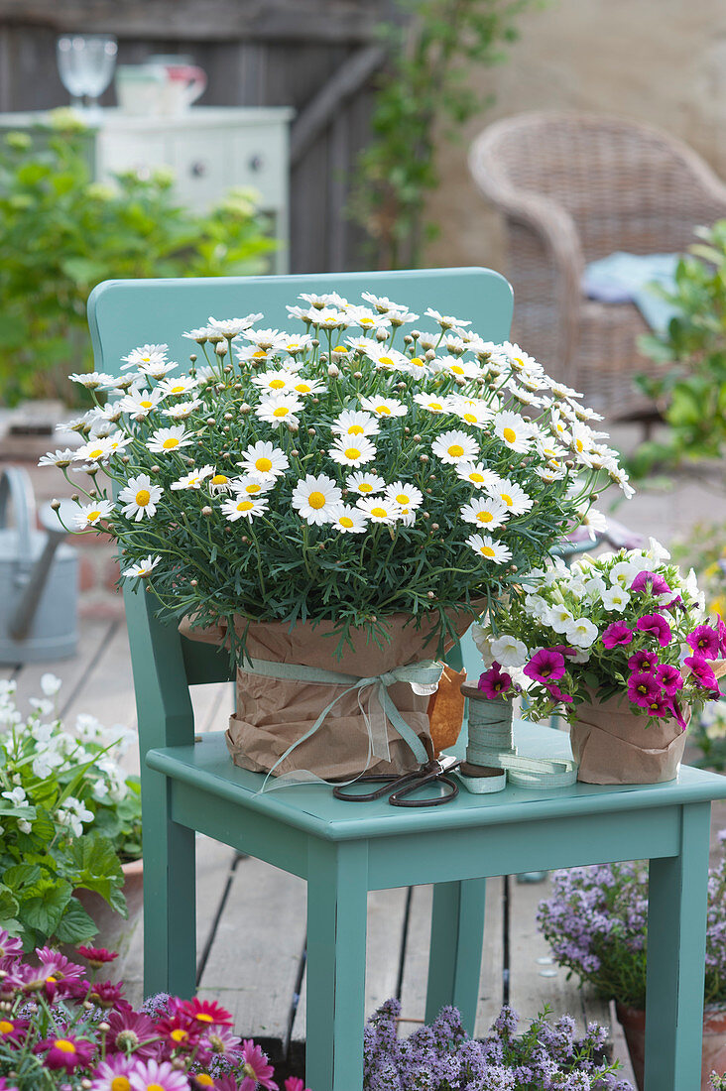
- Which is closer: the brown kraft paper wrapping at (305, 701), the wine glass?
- the brown kraft paper wrapping
